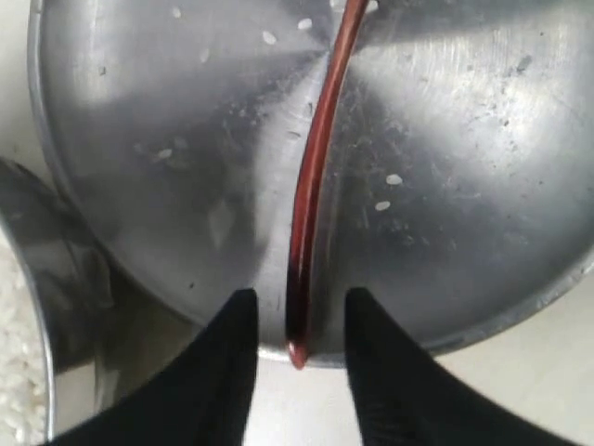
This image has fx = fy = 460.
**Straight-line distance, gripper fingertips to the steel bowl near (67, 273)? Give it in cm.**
6.0 centimetres

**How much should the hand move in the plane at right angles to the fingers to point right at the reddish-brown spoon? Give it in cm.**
right by 0.5 centimetres; up by 3.6 centimetres

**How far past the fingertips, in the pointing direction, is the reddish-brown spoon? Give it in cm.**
4.5 centimetres

